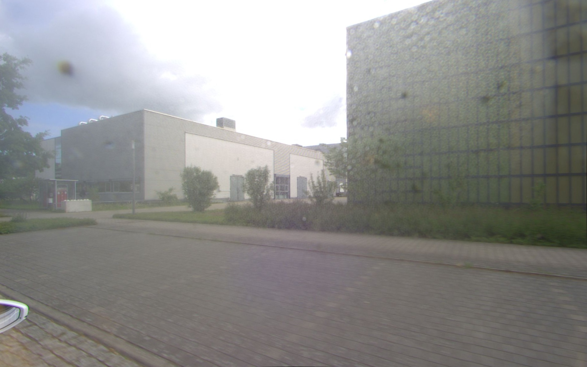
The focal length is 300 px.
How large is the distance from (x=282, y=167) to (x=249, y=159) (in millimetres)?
8105

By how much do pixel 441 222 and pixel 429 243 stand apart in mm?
1114

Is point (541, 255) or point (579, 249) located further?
point (579, 249)

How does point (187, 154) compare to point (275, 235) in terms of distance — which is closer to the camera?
point (275, 235)

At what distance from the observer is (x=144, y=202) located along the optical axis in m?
27.3

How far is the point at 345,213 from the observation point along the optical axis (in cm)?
1069

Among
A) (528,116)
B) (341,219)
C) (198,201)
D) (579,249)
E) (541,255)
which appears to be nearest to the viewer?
(541,255)

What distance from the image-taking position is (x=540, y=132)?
12711 mm

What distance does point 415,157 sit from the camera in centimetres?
1532

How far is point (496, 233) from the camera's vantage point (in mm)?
7844

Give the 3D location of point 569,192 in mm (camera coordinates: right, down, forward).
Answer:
(11214, 129, 12202)

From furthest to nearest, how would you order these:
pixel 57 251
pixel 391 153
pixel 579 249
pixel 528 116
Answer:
1. pixel 528 116
2. pixel 391 153
3. pixel 57 251
4. pixel 579 249

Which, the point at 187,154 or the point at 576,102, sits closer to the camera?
the point at 576,102

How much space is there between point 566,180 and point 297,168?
133 feet

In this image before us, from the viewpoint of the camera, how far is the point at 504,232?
7.64 metres

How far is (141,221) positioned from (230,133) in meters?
24.7

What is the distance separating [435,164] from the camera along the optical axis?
14842 mm

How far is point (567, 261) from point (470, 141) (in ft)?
31.6

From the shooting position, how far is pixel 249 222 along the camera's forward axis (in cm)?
1223

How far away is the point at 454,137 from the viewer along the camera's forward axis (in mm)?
14406

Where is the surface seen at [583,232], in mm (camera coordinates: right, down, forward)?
(6519, 936, 6754)

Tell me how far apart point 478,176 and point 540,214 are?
5614 mm

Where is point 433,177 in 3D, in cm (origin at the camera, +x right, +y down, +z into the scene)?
(688, -54, 1484)
